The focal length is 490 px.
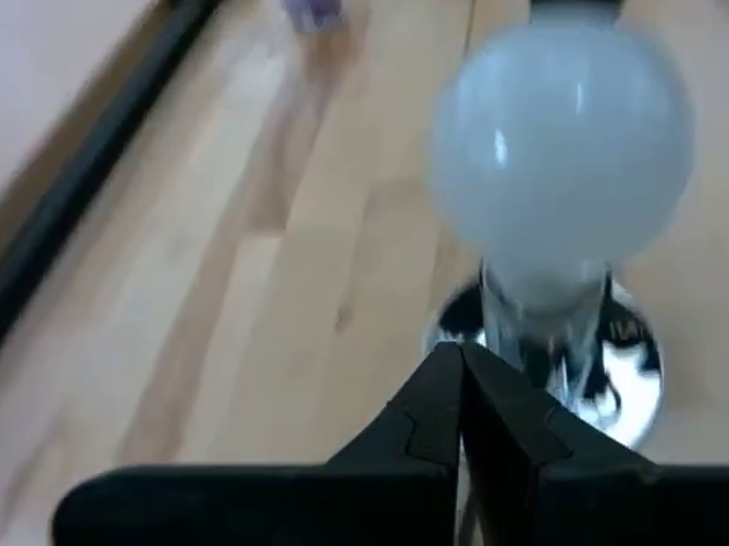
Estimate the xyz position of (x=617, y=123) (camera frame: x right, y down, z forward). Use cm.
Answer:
(4.6, -2.7, 8.5)

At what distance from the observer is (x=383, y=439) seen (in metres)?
0.063

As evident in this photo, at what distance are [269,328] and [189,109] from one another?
0.219 metres

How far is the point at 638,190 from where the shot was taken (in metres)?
0.091

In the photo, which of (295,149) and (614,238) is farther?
(295,149)

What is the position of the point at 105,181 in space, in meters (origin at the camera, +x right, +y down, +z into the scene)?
(-0.178, -0.064, 0.359)

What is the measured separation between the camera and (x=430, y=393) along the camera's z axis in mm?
77

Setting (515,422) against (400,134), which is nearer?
(515,422)

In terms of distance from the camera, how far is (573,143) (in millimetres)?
87

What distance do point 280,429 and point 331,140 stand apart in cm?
19.0

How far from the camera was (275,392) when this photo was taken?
9.25 inches

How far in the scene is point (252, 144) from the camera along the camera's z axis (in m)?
0.345

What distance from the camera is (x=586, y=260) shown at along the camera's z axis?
9.9 cm

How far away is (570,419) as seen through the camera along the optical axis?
0.067m

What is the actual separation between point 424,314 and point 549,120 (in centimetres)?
15.8

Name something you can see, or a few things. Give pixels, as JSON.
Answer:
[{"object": "socket", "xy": [556, 357]}]

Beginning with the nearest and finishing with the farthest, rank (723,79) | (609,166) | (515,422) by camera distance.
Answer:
(515,422), (609,166), (723,79)

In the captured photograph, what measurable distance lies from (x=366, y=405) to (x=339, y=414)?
13 mm
